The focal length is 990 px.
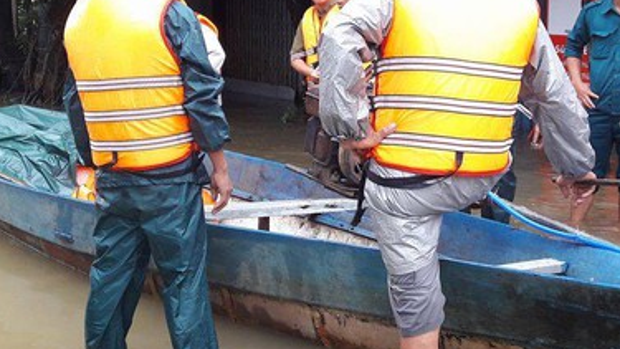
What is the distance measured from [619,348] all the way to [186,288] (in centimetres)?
178

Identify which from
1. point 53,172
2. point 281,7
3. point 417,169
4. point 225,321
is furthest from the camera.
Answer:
point 281,7

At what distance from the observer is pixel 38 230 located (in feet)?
19.5

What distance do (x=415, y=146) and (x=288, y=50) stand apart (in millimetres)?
10108

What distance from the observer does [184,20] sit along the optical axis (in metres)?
4.04

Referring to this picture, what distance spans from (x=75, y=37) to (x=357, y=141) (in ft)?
4.77

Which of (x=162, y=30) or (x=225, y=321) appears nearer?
(x=162, y=30)

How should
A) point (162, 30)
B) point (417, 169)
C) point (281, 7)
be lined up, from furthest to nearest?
point (281, 7)
point (162, 30)
point (417, 169)

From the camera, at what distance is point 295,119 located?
1189 centimetres

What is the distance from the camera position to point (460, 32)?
3168mm

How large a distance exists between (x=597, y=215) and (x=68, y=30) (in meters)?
4.30

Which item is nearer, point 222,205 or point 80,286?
point 222,205

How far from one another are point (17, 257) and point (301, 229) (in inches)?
78.1

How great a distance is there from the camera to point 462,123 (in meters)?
3.23

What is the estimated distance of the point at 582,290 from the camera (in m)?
3.44

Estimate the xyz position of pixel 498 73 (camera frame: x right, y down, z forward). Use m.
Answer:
(0.62, -0.33, 3.22)

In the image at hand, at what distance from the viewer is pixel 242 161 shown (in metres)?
6.74

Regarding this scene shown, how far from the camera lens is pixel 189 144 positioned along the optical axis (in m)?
4.16

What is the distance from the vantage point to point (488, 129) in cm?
327

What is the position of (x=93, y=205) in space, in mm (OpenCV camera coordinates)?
(-1120, 161, 5191)

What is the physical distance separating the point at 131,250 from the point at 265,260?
61cm

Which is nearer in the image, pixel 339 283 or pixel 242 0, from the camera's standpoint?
pixel 339 283

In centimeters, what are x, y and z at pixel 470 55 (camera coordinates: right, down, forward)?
(52, -39, 318)
